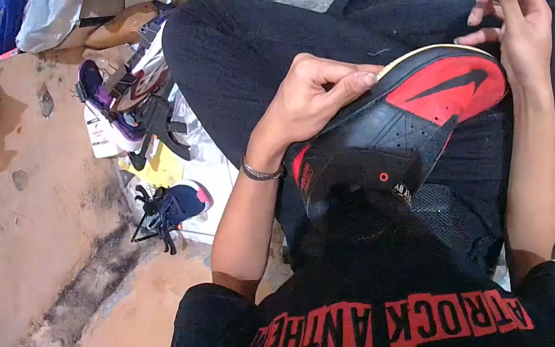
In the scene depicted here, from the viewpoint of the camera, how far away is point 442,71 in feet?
0.714

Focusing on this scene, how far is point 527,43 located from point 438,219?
212 mm

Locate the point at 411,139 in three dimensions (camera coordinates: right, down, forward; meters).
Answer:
(0.126, -0.033, 0.234)

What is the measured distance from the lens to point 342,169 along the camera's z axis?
0.246 meters

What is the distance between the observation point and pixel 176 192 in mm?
647

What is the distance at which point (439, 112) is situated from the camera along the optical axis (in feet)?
0.743

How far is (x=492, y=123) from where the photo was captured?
0.825 ft

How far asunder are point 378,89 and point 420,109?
46 mm

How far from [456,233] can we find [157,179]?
0.714 meters

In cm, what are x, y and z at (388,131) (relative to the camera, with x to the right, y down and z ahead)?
(10.3, -4.0, 23.9)

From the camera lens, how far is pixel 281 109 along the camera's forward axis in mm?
261

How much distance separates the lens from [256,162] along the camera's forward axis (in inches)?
11.74

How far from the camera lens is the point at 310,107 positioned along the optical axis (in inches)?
9.76

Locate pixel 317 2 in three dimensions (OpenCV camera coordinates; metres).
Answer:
(0.050, -0.274, 0.374)

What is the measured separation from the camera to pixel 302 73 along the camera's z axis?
0.236 meters
